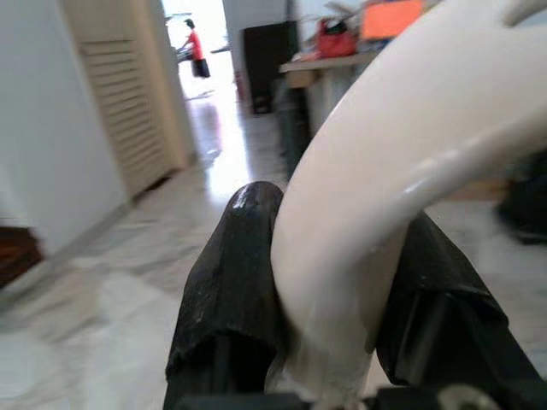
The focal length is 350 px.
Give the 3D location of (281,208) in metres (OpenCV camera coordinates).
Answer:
(0.001, 0.002, 0.063)

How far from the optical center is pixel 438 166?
0.060 m

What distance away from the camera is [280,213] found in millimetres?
63

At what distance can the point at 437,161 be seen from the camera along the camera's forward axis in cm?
6.0

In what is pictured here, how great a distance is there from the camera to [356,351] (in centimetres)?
6.8

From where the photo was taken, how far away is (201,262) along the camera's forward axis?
0.067 metres

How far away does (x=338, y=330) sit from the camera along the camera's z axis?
0.062 metres

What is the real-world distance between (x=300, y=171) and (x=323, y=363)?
0.038m

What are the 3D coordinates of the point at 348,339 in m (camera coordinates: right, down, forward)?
(0.014, 0.026, 0.064)

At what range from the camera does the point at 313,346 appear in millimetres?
64

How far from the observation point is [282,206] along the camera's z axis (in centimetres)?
6.3

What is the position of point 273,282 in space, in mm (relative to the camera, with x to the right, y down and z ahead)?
(0, 15, 62)

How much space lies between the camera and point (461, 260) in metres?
0.068
